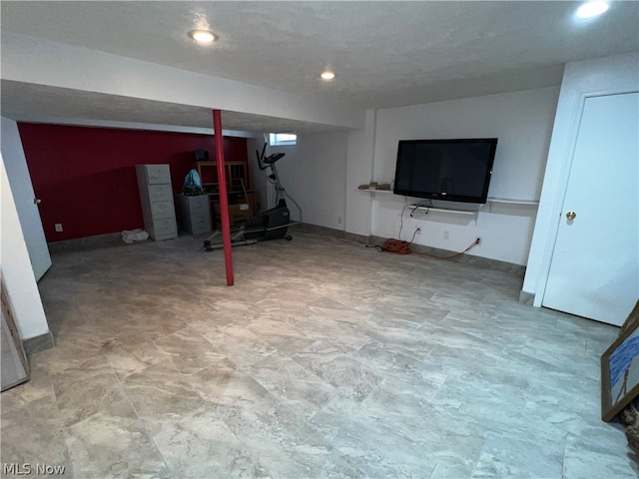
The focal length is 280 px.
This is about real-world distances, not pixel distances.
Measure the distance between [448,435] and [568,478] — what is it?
0.49 meters

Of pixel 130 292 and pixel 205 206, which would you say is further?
pixel 205 206

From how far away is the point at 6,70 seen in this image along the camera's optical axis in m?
1.83

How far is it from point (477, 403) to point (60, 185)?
610cm

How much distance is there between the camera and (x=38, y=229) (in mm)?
3658

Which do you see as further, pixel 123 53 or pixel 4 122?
pixel 4 122

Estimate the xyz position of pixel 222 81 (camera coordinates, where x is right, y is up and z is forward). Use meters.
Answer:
(-0.95, 1.55, 2.78)

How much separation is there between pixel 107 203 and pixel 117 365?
4.20 metres

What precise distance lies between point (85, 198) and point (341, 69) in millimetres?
4823

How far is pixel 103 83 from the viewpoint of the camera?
2186mm

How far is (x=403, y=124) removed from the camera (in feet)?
14.2

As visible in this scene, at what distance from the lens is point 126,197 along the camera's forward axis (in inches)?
207

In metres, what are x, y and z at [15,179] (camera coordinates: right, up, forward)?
(-3.52, 0.70, 3.29)

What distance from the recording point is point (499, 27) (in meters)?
1.73

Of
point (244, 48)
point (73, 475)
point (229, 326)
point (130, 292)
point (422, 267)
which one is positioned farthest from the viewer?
point (422, 267)

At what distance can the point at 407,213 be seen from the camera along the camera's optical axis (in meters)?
4.54

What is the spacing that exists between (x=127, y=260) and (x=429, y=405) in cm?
429

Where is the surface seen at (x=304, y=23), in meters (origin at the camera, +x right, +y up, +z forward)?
(-0.09, 1.29, 1.69)

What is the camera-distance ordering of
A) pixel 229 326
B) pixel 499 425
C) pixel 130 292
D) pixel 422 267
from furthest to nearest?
pixel 422 267
pixel 130 292
pixel 229 326
pixel 499 425

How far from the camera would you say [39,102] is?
260cm

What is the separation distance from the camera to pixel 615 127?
223 cm

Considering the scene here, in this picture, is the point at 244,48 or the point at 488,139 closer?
the point at 244,48

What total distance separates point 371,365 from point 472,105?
3.49 metres
